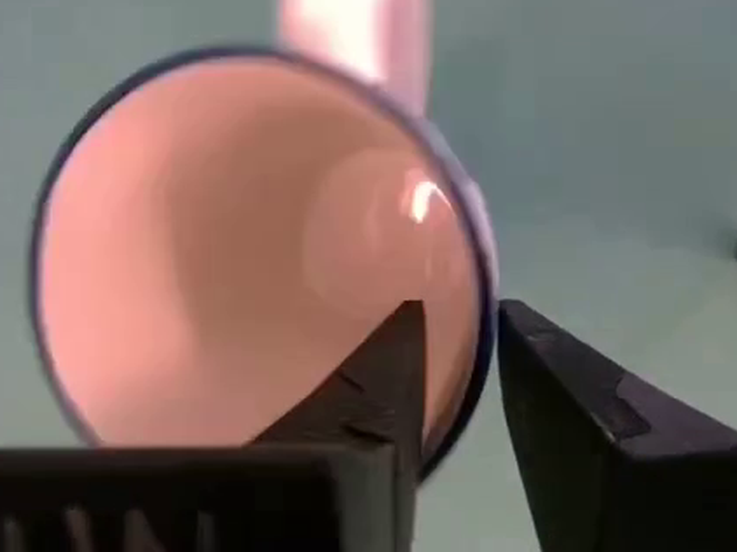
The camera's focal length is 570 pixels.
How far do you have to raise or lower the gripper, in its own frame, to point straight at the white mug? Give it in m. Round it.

up: 0.02 meters

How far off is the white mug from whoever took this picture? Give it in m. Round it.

0.13 meters

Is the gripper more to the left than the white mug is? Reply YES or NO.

NO

